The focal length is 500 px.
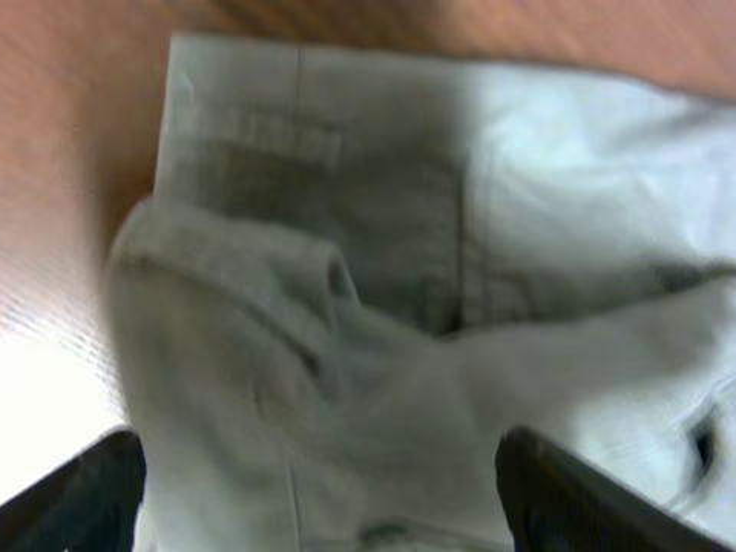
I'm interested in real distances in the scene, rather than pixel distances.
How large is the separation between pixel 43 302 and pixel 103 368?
1.07 inches

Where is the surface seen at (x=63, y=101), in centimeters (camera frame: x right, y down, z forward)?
(-9.0, -5.2, 13.9)

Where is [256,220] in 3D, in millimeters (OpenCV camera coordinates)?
(-39, -19, 169)

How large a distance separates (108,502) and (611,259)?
0.737ft

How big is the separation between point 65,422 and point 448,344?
137mm

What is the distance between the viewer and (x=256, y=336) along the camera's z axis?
0.160 m

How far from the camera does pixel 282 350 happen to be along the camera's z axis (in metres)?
0.164

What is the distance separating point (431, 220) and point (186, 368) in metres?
0.105

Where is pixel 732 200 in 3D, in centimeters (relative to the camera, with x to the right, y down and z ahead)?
(18.1, -3.8, 26.5)

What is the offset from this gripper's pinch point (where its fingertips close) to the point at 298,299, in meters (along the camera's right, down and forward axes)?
(-0.014, -0.026, 0.073)

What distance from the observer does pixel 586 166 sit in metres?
0.225

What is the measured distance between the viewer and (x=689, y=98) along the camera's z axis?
0.247m

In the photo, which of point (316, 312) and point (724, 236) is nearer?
point (316, 312)

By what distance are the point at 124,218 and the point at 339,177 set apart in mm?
74

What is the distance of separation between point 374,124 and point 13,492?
171 mm

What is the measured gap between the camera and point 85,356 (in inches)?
5.86

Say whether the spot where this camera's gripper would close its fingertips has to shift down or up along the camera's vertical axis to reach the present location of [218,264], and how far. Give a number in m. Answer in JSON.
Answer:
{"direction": "up", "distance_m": 0.038}

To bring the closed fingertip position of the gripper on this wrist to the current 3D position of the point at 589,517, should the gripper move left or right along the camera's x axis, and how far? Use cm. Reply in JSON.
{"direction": "right", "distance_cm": 3.9}

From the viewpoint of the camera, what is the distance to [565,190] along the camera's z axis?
22.3cm

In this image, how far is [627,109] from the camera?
23.1 centimetres

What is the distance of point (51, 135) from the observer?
0.456 ft

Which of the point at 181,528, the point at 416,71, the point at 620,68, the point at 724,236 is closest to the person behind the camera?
the point at 181,528

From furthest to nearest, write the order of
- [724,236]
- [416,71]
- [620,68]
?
1. [724,236]
2. [620,68]
3. [416,71]

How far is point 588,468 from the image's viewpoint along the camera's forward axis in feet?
0.253

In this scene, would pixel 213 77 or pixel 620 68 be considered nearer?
pixel 213 77

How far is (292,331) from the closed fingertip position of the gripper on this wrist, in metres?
0.075

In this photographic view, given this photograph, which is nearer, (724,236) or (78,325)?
(78,325)
